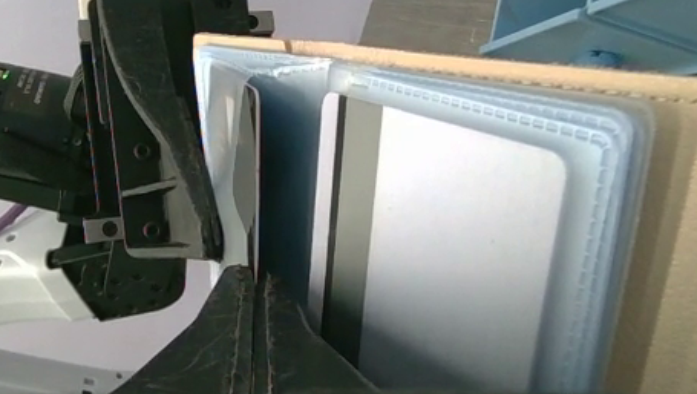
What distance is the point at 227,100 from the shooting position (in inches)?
6.35

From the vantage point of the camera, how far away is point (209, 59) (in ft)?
0.560

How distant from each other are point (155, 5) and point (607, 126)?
201 mm

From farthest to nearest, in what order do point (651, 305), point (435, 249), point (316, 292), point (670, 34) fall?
point (670, 34)
point (316, 292)
point (435, 249)
point (651, 305)

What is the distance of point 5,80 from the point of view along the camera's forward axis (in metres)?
0.301

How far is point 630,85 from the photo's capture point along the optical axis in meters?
0.084

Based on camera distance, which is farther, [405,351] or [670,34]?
[670,34]

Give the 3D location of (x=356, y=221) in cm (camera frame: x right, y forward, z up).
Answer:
(0.1, 11.7, -0.4)

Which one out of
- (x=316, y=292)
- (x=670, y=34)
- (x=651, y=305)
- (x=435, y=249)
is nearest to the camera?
(x=651, y=305)

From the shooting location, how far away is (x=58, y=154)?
1.015 ft

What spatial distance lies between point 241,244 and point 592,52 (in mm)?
213

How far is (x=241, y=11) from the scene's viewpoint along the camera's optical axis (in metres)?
0.251

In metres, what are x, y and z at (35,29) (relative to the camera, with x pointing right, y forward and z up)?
(-0.343, 0.690, 0.183)

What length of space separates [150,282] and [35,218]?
0.271 ft

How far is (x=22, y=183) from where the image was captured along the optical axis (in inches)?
12.72

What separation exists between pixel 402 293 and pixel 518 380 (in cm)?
2.4

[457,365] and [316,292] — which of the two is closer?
[457,365]

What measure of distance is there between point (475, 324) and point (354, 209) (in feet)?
0.106

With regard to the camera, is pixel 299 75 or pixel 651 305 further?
pixel 299 75

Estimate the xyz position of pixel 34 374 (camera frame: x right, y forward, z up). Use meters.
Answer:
(-0.241, 0.480, -0.136)

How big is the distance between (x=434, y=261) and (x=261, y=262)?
57 mm

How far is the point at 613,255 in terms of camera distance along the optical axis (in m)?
0.079

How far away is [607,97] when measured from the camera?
83 millimetres
